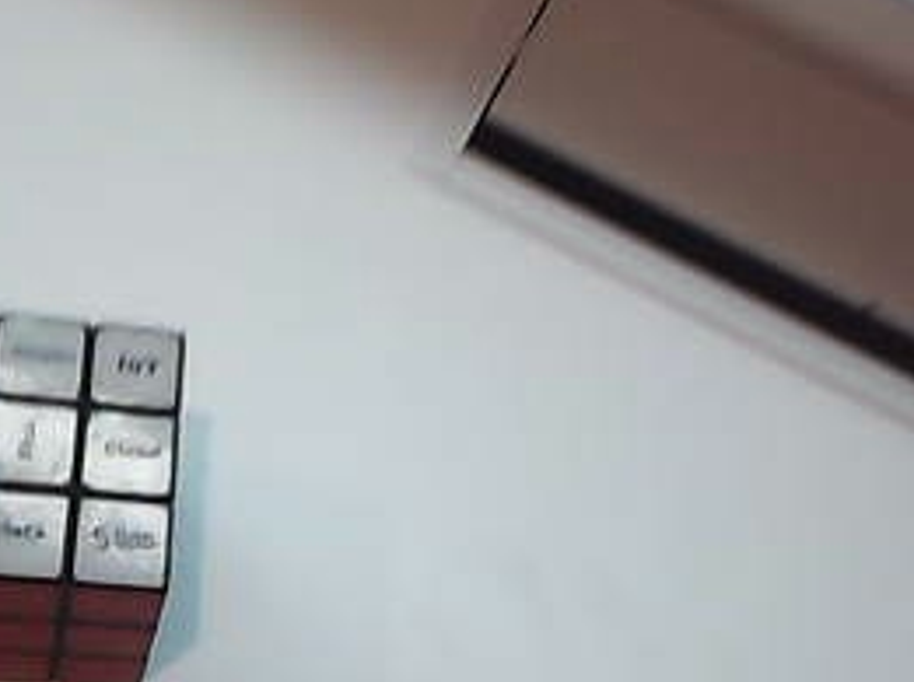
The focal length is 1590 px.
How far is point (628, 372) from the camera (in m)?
0.414
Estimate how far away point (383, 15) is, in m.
0.452
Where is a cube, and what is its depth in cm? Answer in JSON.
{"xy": [19, 508], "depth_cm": 29.7}
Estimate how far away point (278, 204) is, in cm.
41.3
